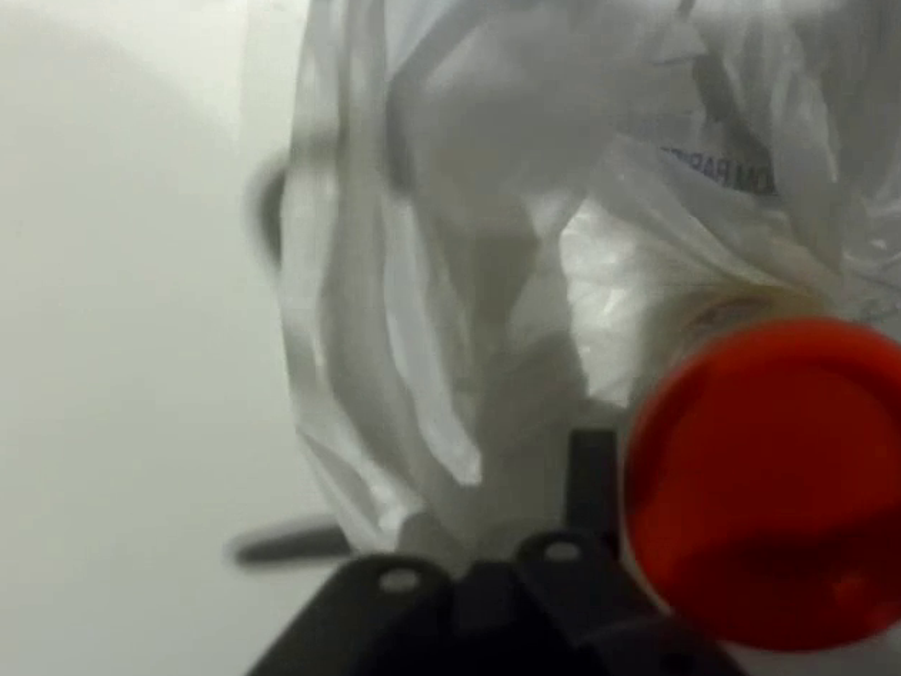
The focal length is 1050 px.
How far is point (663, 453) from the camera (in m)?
0.159
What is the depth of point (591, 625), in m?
0.105
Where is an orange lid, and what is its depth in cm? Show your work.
Location: (801, 448)
Edge pixels: (801, 319), (801, 649)
Apparent span = 649 - 319 = 330 px
True span ≈ 5.0 cm
Distance = focal length * true span / apparent span = 1050 * 5.0 / 330 = 15.9 cm
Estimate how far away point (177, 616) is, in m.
0.243
